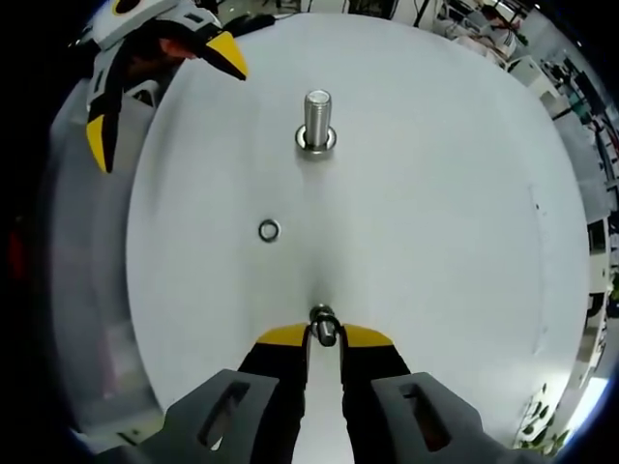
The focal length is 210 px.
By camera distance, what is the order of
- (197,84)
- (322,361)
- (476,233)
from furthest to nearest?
(197,84) → (476,233) → (322,361)

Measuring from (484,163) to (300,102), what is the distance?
9.44 inches

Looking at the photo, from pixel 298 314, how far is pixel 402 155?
0.179m

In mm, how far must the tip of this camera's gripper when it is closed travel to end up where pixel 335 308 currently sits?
35

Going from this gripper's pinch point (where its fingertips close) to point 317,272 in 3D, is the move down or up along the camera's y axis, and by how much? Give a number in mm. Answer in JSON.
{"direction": "up", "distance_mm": 33}

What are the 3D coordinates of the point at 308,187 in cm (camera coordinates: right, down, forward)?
(-0.7, -4.3, 17.4)

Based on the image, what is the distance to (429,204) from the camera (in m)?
0.175

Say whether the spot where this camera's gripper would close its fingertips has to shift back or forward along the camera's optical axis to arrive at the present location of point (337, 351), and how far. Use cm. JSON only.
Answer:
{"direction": "forward", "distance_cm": 2.8}

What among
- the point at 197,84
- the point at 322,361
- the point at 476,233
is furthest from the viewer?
the point at 197,84

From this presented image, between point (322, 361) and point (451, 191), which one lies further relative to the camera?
point (451, 191)

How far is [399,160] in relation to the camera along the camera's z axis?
18.1cm

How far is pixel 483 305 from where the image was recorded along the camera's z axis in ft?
0.526

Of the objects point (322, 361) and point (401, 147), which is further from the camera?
point (401, 147)

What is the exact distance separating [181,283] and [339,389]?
17.5 cm

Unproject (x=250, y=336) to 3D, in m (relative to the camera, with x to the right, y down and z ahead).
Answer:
(-0.056, 0.085, 0.153)

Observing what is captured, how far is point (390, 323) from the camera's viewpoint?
158mm

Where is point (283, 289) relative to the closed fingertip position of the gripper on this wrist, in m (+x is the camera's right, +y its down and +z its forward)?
(-0.030, -0.019, 0.035)

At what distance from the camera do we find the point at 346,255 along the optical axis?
0.166 m

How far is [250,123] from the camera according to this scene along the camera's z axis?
18.4 cm

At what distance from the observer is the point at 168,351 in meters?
0.147

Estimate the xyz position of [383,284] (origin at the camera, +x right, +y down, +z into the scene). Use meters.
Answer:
(0.056, 0.040, 0.163)

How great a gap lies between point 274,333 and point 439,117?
286 mm

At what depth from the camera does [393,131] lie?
186 mm

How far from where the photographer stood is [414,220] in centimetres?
17.2

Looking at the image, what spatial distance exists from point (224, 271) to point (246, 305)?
3.5 centimetres

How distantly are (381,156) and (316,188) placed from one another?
0.072 metres

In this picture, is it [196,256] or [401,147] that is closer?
[196,256]
